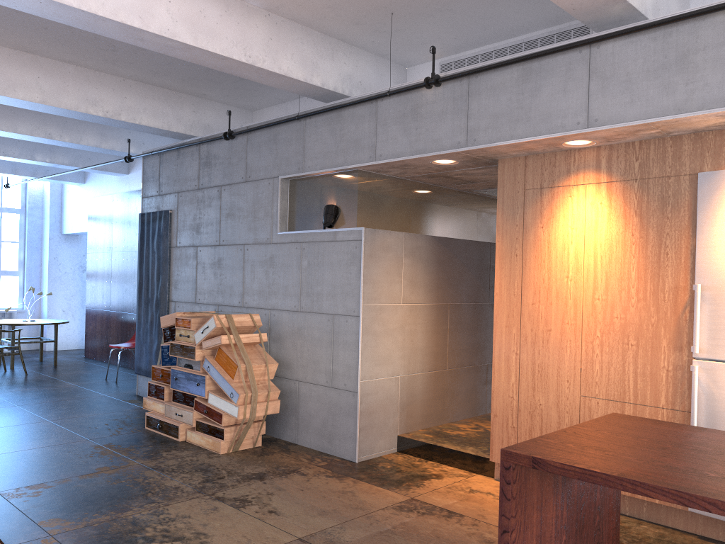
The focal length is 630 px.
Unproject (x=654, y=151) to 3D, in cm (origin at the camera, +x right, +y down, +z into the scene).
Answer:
(187, -95, 442)

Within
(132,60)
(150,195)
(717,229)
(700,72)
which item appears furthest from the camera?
(150,195)

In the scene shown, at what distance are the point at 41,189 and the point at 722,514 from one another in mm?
14595

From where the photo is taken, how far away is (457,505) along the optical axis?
4.68 meters

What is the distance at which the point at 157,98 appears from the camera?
25.2ft

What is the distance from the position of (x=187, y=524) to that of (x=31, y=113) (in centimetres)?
660

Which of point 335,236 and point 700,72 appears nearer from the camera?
point 700,72

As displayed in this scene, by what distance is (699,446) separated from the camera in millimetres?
2775

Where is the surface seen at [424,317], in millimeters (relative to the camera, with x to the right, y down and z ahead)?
(359, 325, 6373)

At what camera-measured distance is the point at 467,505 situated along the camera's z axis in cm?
469

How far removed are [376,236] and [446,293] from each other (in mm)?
1209

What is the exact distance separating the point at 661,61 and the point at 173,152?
6.13 metres

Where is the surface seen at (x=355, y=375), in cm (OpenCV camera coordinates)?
(-31, 82, 574)

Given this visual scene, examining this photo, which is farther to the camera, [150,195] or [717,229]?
[150,195]

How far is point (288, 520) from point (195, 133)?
216 inches

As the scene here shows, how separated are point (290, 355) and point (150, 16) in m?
3.30

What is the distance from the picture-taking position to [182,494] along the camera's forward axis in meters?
4.75

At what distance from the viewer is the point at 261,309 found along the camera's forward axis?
6.74 meters

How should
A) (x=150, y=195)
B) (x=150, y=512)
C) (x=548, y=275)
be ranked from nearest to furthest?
(x=150, y=512), (x=548, y=275), (x=150, y=195)

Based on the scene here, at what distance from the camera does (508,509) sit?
2.62m

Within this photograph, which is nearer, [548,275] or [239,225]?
[548,275]

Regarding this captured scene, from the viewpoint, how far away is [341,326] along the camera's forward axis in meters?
5.88

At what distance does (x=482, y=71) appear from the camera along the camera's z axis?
4.73 metres
